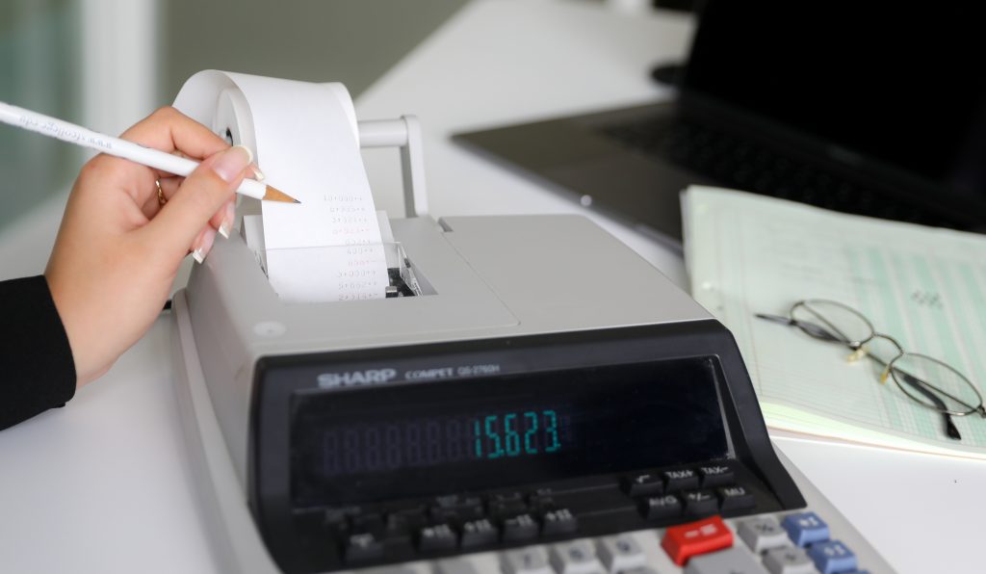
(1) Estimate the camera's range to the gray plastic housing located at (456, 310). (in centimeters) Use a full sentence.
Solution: The camera is separated from the gray plastic housing located at (456, 310) by 63.5 cm.
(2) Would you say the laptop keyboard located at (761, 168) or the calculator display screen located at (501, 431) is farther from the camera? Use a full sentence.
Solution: Of the laptop keyboard located at (761, 168) and the calculator display screen located at (501, 431), the more distant from the viewpoint is the laptop keyboard.
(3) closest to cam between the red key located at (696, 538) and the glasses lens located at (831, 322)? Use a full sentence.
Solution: Between the red key located at (696, 538) and the glasses lens located at (831, 322), the one closer to the camera is the red key.
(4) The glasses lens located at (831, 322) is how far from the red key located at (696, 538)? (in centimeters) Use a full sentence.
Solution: The vector from the red key located at (696, 538) to the glasses lens located at (831, 322) has a length of 23.0 cm.
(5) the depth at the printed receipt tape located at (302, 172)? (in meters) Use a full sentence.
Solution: The distance from the camera to the printed receipt tape located at (302, 172) is 0.662 m.
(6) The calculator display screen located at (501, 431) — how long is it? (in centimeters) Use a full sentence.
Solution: In real life, the calculator display screen located at (501, 431) is about 16.3 cm long.
